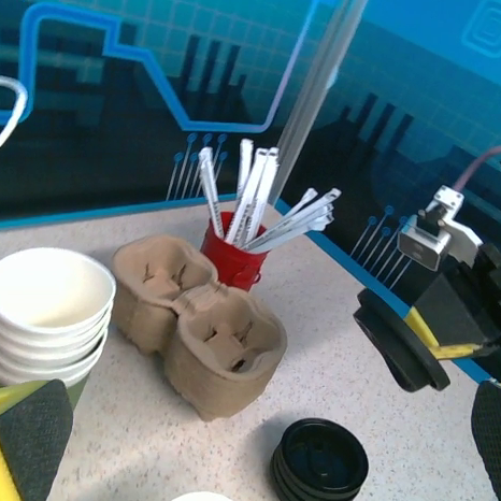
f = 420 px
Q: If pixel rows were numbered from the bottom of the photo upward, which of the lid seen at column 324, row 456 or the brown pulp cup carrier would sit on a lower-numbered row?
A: The lid
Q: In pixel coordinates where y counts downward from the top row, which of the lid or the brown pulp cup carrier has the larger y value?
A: The lid
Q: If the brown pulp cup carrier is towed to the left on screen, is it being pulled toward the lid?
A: No
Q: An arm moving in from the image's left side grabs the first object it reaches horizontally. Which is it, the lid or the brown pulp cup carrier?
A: The brown pulp cup carrier
